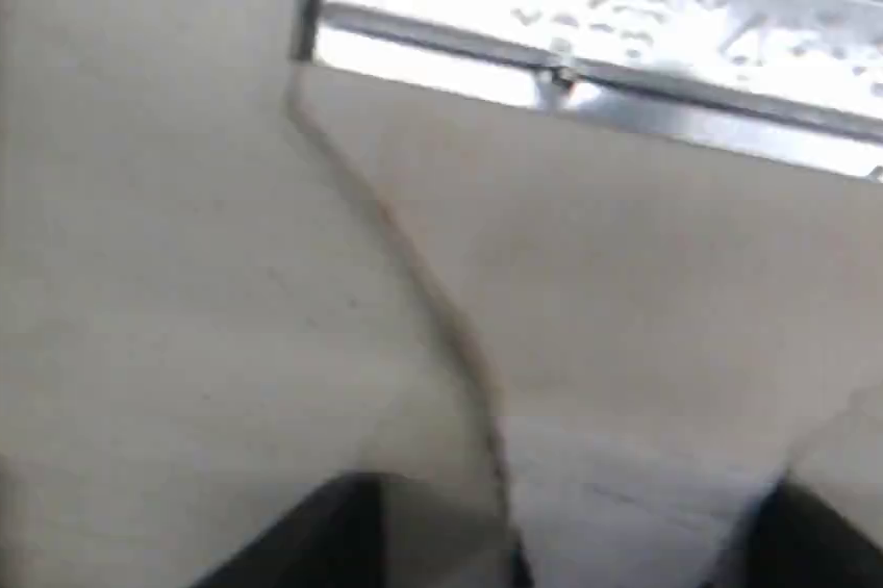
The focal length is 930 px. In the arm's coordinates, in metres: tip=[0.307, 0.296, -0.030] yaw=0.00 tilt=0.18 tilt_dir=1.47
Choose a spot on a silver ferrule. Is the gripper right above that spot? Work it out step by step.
Silver ferrule: at (722, 95)
Spot straight below the gripper: (561, 556)
Gap right in the picture ≈ 0.016 m
Gap up in the picture ≈ 0.057 m
Picture right, in the arm's axes = (cos(yaw), sin(yaw)) = (cos(0.00), sin(0.00)) = (1.000, 0.000)
Picture up, in the arm's axes = (-sin(yaw), cos(yaw)) = (0.000, 1.000)
Move = gap right × picture right + gap up × picture up = 0.016 × (1.000, 0.000) + 0.057 × (0.000, 1.000) = (0.016, 0.057) m
New position = tip + move = (0.307, 0.296) + (0.016, 0.057) = (0.323, 0.353) m
Length of the move = √(0.016² + 0.057²) = 0.059 m
Lined up (within 0.02 m)? 0.059 ≥ 0.02, so no
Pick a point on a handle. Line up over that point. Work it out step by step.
Handle: at (622, 552)
Spot straight below the gripper: (561, 556)
Gap right in the picture ≈ 0.007 m
Gap up in the picture ≈ 0.004 m
Picture right, in the arm's axes = (cos(yaw), sin(yaw)) = (cos(0.00), sin(0.00)) = (1.000, 0.000)
Picture up, in the arm's axes = (-sin(yaw), cos(yaw)) = (0.000, 1.000)
Move = gap right × picture right + gap up × picture up = 0.007 × (1.000, 0.000) + 0.004 × (0.000, 1.000) = (0.007, 0.004) m
New position = tip + move = (0.307, 0.296) + (0.007, 0.004) = (0.314, 0.300) m
Length of the move = √(0.007² + 0.004²) = 0.008 m
Lined up already (within 0.02 m)? 0.008 < 0.02, so yes
